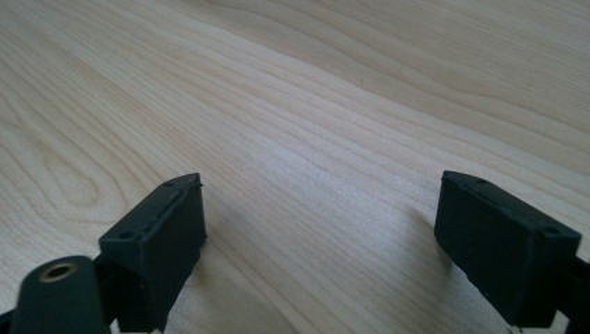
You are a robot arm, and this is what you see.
Camera-wise, the point at x=395, y=247 or the point at x=276, y=49, which is closer? Tell me briefly.
Answer:
The point at x=395, y=247, by the look of it.
Determine the additional camera distance of the point at x=504, y=98 over the point at x=379, y=309. [meters] No need to be exact. Tell me briefly.
Answer:
Just about 0.04 m.
Range to the point at x=564, y=117? [meters] No need to be exact. Tell me briefly.
Answer:
It's about 0.13 m away.
The point at x=29, y=241 or the point at x=518, y=206: which one is farther away from the camera? Tell me briefly.
Answer:
My answer is the point at x=29, y=241.
Not the pixel distance, the real one: how far is the point at x=29, y=241 from the point at x=395, y=247? [meters] No need to be exact. Tell me briefly.
Answer:
About 0.12 m.
Let me check the distance from the point at x=564, y=117 to the point at x=379, y=309. [meters] No need to be exact. Tell me briefly.
Answer:
Roughly 0.11 m in a straight line.
How far would I have to move to get from the point at x=504, y=98 to the point at x=518, y=206 in a straight line? [meters] No need to be exact. Tell me briefly.
Answer:
0.09 m
